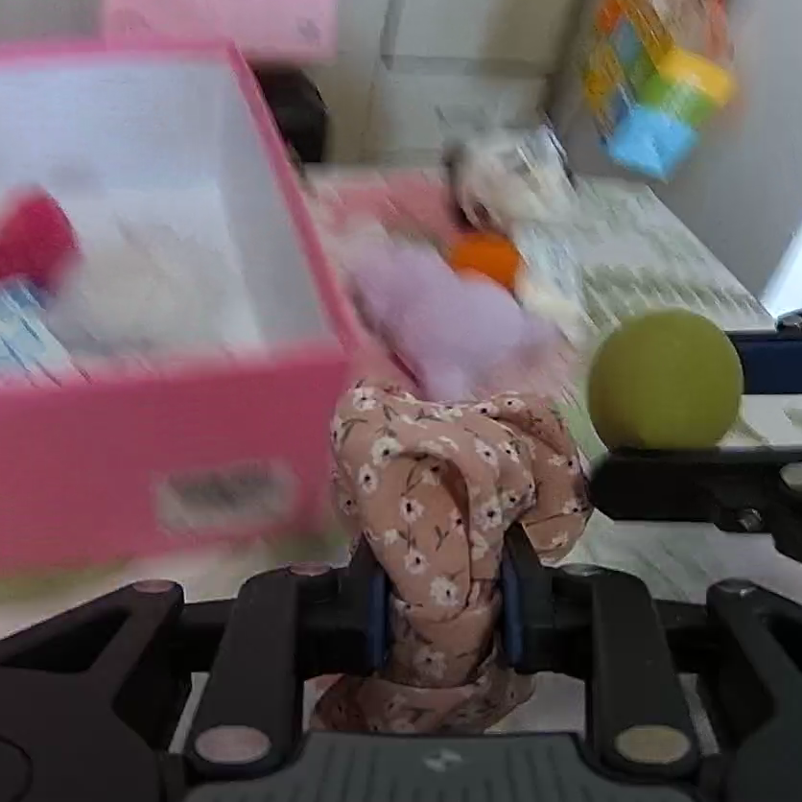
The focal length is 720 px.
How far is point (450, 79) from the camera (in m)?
1.192
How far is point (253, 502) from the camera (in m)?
0.255
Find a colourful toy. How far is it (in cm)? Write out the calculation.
Location: (454, 326)
Endpoints: (390, 349), (483, 277)
Size in the image = √((483 - 390)² + (349 - 277)²) = 118 px
True size ≈ 6.4 cm
Depth = focal length · true size / size in the image = 720 · 6.4 / 118 = 39.1 cm
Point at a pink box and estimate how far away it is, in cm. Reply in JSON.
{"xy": [160, 456], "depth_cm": 21.9}
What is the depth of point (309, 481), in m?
0.260
